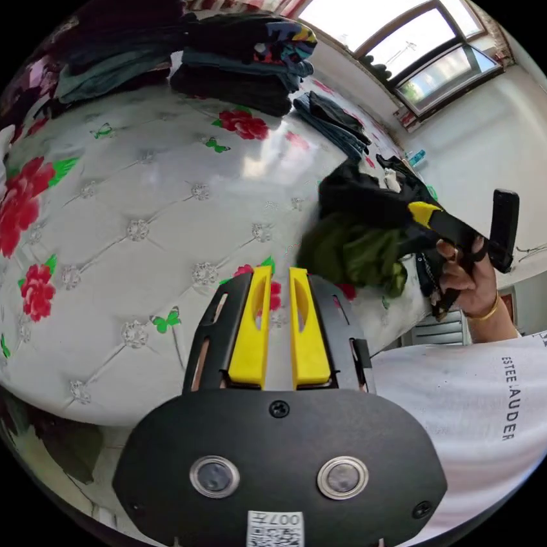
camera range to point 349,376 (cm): 6.1
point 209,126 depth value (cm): 35.8
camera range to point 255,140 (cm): 41.3
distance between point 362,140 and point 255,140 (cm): 58.7
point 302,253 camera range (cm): 37.6
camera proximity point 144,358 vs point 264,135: point 144,358
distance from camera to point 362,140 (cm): 64.8
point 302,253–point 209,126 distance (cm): 40.9
